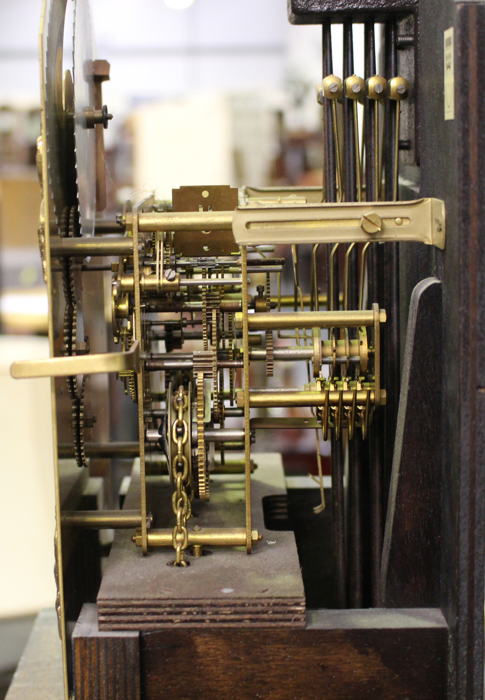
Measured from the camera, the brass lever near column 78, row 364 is 63.8cm away.
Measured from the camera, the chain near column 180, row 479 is 69.0cm away.
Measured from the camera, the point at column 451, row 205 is 64.6cm away.
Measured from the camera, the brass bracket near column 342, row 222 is 66.7cm away.
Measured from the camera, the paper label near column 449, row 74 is 63.9cm away.
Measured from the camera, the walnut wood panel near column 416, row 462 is 67.3cm away.
